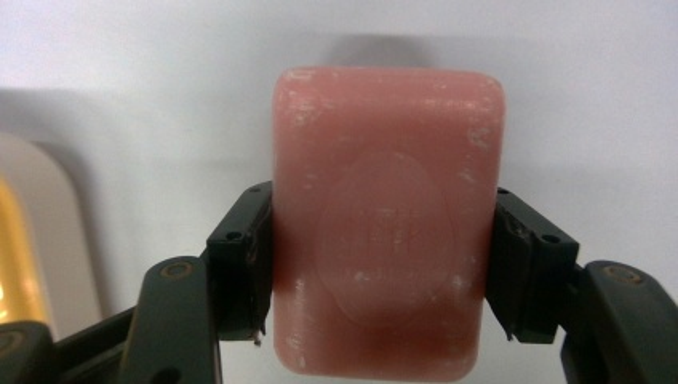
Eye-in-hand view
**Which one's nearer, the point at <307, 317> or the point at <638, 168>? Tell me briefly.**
Closer: the point at <307, 317>

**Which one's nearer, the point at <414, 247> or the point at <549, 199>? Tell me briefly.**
Closer: the point at <414, 247>

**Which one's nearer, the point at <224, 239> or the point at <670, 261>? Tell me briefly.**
Closer: the point at <224, 239>

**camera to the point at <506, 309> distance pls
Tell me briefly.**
Depth: 73 mm.

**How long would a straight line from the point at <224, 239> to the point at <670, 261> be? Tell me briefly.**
About 155 mm, straight-line.

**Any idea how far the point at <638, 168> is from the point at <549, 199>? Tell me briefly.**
Straight line: 31 mm.

